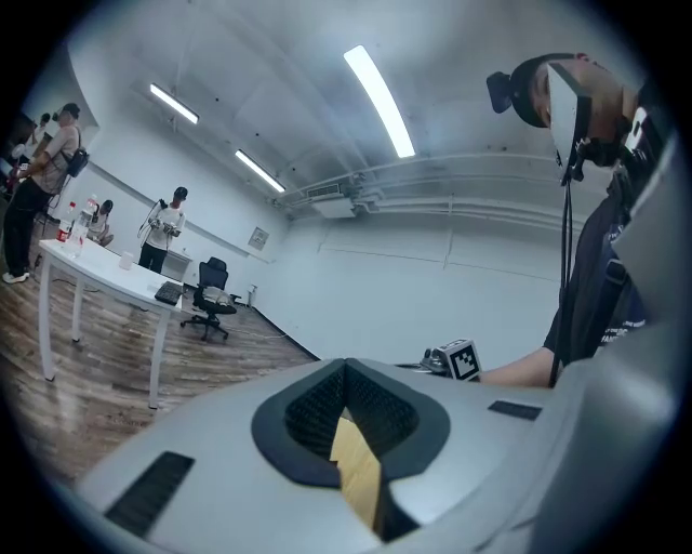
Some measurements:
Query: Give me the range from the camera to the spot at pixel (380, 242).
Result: Maybe 3.13m.
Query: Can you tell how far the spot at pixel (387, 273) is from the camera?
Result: Estimated at 2.82m.
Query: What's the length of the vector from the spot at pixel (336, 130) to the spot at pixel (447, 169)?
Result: That's roughly 1.99m.
